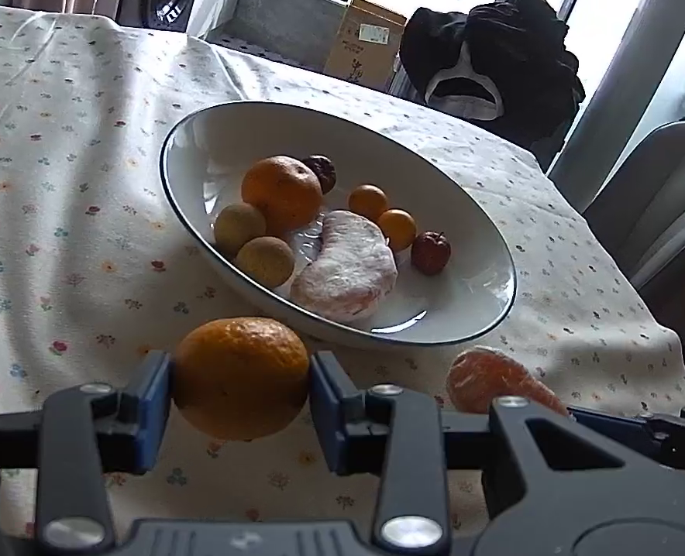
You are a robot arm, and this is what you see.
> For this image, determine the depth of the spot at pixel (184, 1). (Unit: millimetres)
1926 millimetres
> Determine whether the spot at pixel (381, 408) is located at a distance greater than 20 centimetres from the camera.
no
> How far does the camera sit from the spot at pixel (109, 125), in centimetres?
33.7 centimetres
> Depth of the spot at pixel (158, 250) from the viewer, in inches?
11.0 inches
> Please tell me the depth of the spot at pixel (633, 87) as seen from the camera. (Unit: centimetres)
122.1 centimetres
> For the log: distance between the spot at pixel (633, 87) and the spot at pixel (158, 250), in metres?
1.317 metres
